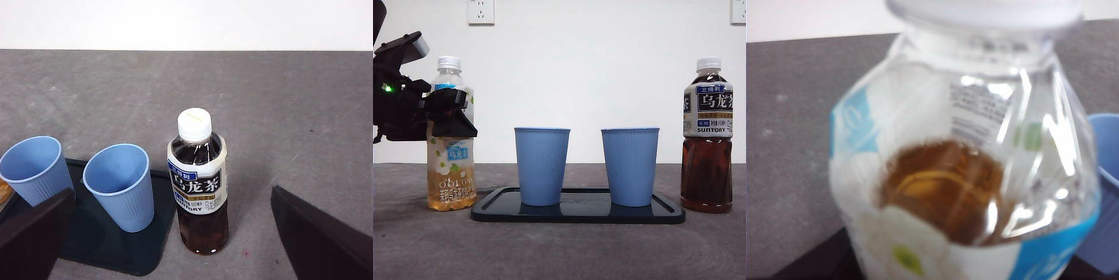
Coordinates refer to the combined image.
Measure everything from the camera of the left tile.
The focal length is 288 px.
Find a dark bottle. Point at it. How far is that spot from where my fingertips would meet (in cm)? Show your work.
Where the fingertips would meet: at (175, 196), depth ≈ 12.3 cm
Dark bottle: at (199, 186), depth ≈ 28.1 cm
Ahead = object depth - fingertip depth = 28.1 - 12.3 = 15.8 cm
Right of the fingertips ≈ 2.5 cm
Down from the fingertips ≈ 2.8 cm
Straight-line distance = √(ahead² + right² + down²) = √(15.8² + 2.5² + 2.8²) = 16.2 cm
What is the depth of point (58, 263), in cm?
39.1
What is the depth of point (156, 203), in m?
0.439
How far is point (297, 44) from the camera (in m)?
0.715
